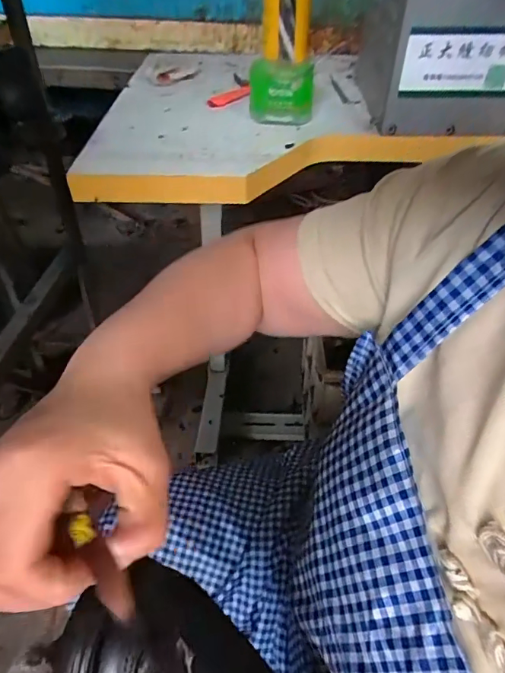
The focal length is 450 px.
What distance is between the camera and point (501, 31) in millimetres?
549

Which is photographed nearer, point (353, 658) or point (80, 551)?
point (80, 551)

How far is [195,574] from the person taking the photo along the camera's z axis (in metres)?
0.47

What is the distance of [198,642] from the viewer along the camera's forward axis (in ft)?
0.82

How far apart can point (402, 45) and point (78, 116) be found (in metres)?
0.94

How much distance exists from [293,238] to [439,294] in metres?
0.18

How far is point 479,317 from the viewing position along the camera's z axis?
0.23 m

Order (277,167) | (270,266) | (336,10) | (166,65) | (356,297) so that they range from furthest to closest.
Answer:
(336,10), (166,65), (277,167), (270,266), (356,297)

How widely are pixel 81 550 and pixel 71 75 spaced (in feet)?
3.70

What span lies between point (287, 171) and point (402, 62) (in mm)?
193

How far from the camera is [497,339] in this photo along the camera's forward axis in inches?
8.55

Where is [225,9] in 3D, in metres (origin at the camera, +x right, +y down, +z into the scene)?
(-0.065, -0.787, 1.076)

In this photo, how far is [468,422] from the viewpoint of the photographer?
211 millimetres

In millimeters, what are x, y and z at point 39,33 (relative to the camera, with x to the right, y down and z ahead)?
(-566, -802, 1185)

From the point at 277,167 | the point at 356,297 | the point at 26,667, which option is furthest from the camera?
the point at 277,167

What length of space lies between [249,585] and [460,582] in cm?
32.3

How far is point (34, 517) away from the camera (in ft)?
0.57

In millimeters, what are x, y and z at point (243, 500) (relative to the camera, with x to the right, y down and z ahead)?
(-10, 190, 519)

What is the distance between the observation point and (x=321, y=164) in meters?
0.65

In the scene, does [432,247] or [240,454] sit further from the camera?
[240,454]

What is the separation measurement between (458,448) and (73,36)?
138.7cm

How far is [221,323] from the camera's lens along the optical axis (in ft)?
1.19

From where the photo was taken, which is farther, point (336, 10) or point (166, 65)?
point (336, 10)
